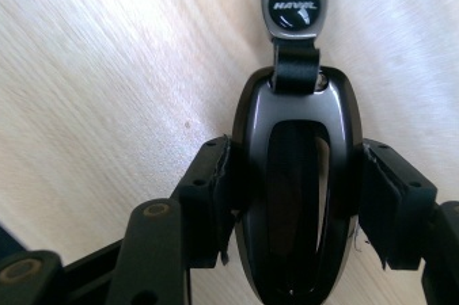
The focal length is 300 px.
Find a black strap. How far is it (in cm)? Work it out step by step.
Location: (296, 54)
Opposite edges: (295, 41), (295, 92)
Size in pixels = 92 - 41 = 51 px
Actual size ≈ 1.3 cm
Distance = focal length · actual size / size in pixels = 300 · 1.3 / 51 = 7.6 cm
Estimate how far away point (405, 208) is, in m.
0.068
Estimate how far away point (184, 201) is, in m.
0.069
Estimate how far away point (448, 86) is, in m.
0.113
